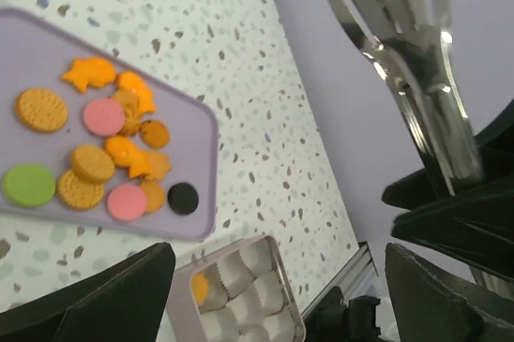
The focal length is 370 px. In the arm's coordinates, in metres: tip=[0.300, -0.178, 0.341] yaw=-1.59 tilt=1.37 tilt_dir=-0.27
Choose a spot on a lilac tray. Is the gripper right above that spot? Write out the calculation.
Lilac tray: pixel (32, 52)
Where the gripper would land: (8, 303)
Gap right in the image ≈ -0.050 m (measured parallel to the ground, though from here the point appears right of the landing spot)
Gap up in the image ≈ 0.261 m
Image right, in the arm's axes = (cos(yaw), sin(yaw)) = (cos(-1.59), sin(-1.59)) = (-0.019, -1.000)
Image up, in the arm's axes = (-sin(yaw), cos(yaw)) = (1.000, -0.019)
Move = gap right × image right + gap up × image up = -0.050 × (-0.019, -1.000) + 0.261 × (1.000, -0.019) = (0.262, 0.045) m
Target = tip + move = (0.300, -0.178) + (0.262, 0.045) = (0.562, -0.133) m
Distance to move = √(0.262² + 0.045²) = 0.266 m
Lined up (within 0.02 m)? 0.266 ≥ 0.02, so no
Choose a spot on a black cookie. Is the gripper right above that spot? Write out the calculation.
Black cookie: pixel (182, 197)
Where the gripper would land: (8, 303)
Gap right in the image ≈ 0.159 m
Gap up in the image ≈ 0.154 m
Image right, in the arm's axes = (cos(yaw), sin(yaw)) = (cos(-1.59), sin(-1.59)) = (-0.019, -1.000)
Image up, in the arm's axes = (-sin(yaw), cos(yaw)) = (1.000, -0.019)
Move = gap right × image right + gap up × image up = 0.159 × (-0.019, -1.000) + 0.154 × (1.000, -0.019) = (0.151, -0.162) m
Target = tip + move = (0.300, -0.178) + (0.151, -0.162) = (0.451, -0.340) m
Distance to move = √(0.151² + (-0.162)²) = 0.221 m
Lined up (within 0.02 m)? 0.221 ≥ 0.02, so no
